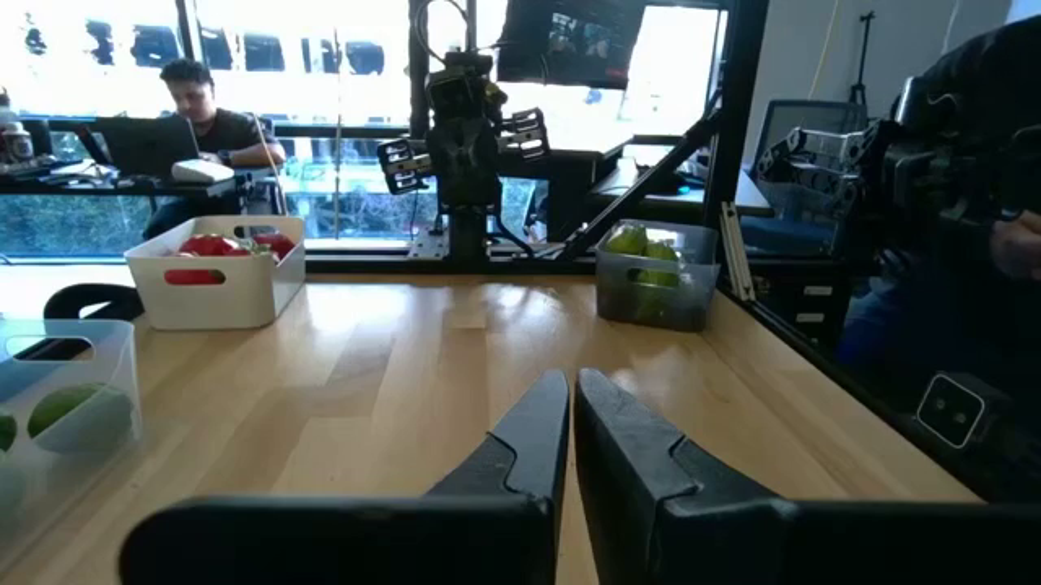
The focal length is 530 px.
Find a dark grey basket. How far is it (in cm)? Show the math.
Position in the image: (670, 307)
Edges: (597, 268), (715, 281)
Apparent size = √((715 − 597)² + (281 − 268)²) = 119 px
True size ≈ 13.0 cm
Depth = focal length × true size / apparent size = 530 × 13.0 / 119 = 57.9 cm
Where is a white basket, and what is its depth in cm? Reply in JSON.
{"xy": [239, 303], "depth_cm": 55.6}
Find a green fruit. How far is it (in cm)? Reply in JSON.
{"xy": [627, 242], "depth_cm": 65.8}
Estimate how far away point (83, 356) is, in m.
0.386
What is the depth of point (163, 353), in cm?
51.2
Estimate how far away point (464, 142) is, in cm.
56.4
